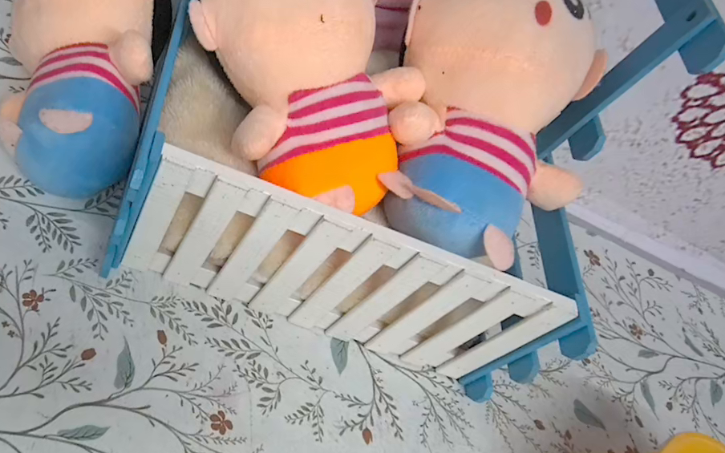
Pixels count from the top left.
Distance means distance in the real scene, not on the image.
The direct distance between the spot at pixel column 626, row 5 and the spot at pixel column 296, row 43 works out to 33.7 centimetres.
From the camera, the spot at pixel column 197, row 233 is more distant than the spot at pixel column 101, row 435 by 4.8 centimetres.
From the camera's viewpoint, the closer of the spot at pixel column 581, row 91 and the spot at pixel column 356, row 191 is the spot at pixel column 356, row 191.
